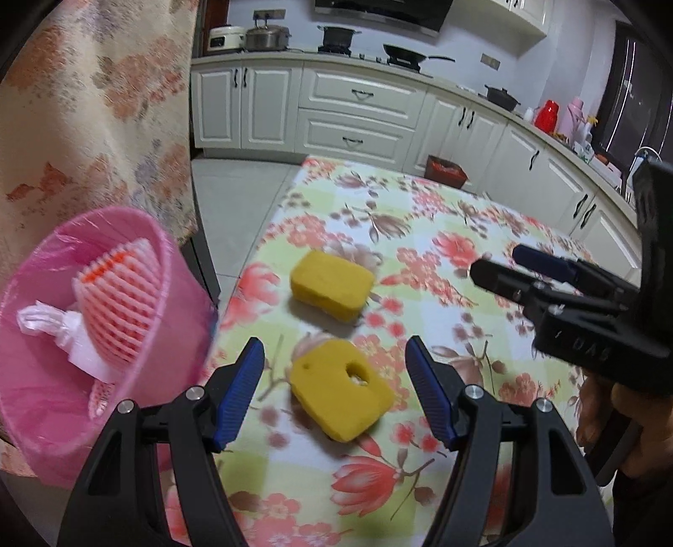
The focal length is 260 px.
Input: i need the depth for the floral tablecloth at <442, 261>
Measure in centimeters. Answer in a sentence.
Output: In this image, the depth of the floral tablecloth at <442, 261> is roughly 30.6 centimeters.
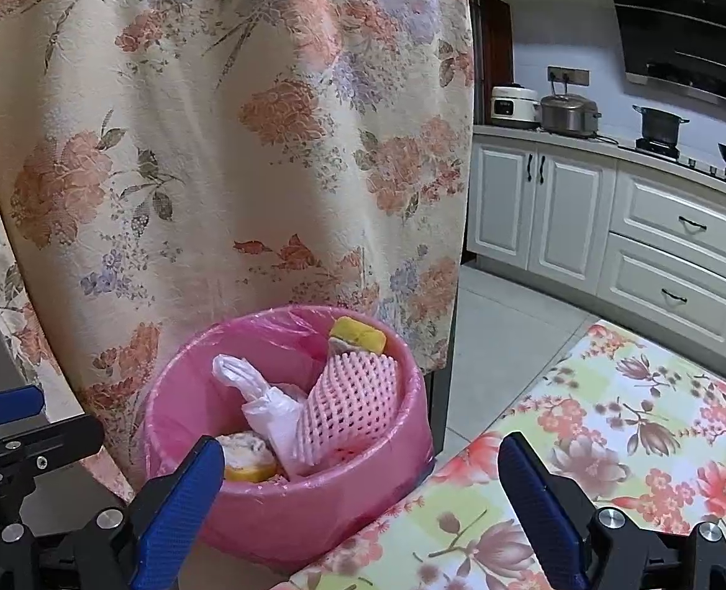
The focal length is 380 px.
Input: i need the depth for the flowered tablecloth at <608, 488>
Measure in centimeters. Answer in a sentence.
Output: In this image, the depth of the flowered tablecloth at <608, 488> is roughly 24.8 centimeters.
